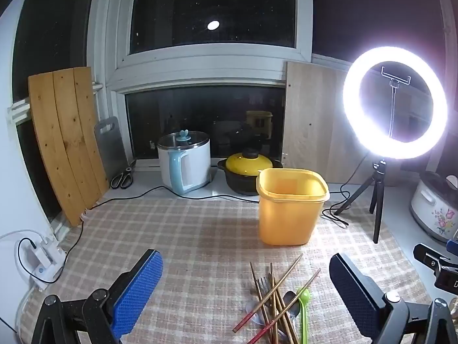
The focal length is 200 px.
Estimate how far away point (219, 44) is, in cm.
49.9
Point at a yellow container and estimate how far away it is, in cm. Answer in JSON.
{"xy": [293, 196], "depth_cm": 35.1}
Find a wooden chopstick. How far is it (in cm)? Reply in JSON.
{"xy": [247, 317], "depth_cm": 28.3}
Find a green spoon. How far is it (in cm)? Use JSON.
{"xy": [304, 299], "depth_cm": 31.3}
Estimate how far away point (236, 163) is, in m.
0.578
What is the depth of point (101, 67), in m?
0.469
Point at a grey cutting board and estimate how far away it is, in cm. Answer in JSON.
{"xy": [107, 132], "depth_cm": 57.6}
